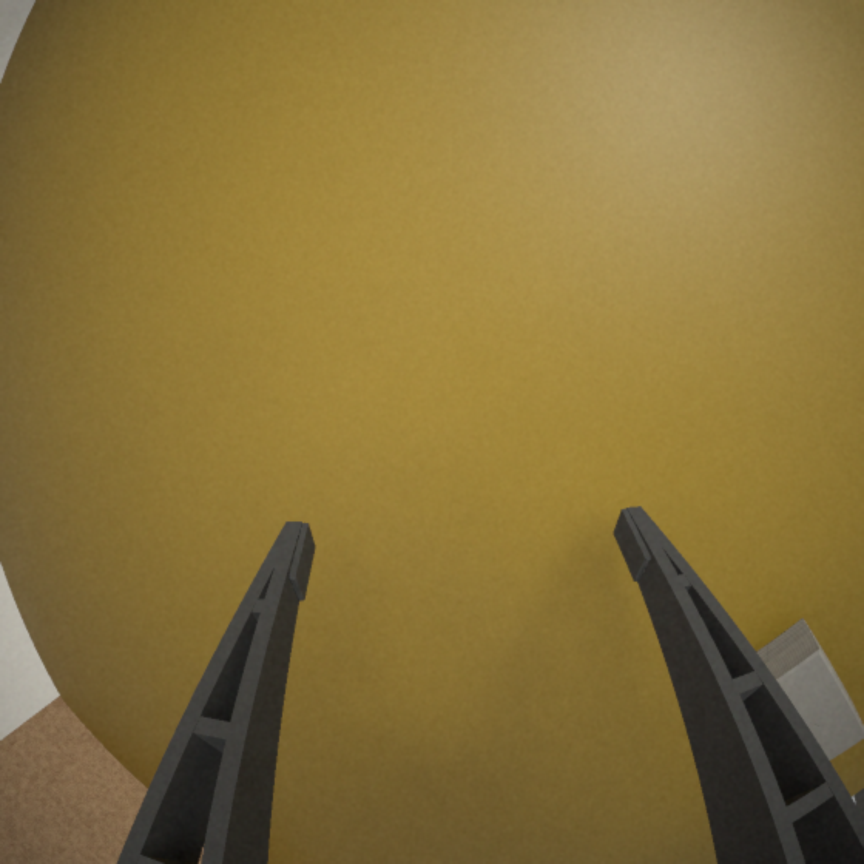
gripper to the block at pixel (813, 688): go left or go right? right
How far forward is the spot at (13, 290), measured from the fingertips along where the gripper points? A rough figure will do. approximately 19 centimeters
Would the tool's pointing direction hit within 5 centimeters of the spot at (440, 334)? yes
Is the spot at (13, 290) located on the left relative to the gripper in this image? yes
